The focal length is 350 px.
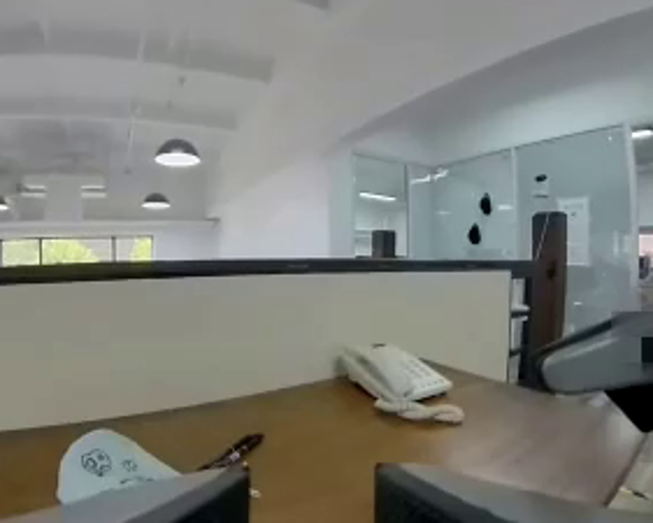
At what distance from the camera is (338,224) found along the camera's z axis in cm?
392.4

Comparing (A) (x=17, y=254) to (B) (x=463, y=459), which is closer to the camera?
(B) (x=463, y=459)

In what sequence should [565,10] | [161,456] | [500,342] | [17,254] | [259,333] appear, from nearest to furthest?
[161,456], [259,333], [500,342], [565,10], [17,254]

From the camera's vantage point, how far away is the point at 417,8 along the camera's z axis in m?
2.372

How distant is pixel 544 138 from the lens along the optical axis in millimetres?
3417

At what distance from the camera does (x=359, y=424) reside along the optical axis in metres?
0.565

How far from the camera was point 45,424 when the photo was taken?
0.483 meters

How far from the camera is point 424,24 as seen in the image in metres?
2.335

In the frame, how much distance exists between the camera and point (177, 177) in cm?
554.7

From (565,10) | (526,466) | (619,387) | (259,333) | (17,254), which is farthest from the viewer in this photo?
(17,254)

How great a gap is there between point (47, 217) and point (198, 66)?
325.3cm

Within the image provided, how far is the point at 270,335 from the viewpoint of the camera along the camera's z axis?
2.399 ft

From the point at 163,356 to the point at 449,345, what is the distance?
2.714 ft

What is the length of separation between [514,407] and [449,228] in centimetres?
423.2

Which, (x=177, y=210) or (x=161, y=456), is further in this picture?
(x=177, y=210)

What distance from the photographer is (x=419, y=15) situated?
236.3 cm

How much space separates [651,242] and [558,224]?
258.2 centimetres

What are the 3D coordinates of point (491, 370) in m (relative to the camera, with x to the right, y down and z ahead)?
(0.610, 0.394, 1.183)

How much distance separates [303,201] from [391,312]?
3372 mm

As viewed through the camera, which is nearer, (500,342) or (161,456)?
(161,456)

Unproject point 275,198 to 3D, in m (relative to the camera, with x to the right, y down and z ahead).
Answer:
(-0.677, -0.840, 4.639)

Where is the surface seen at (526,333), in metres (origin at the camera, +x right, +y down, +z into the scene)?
(0.983, 0.339, 1.566)

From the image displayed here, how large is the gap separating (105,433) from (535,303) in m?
1.785
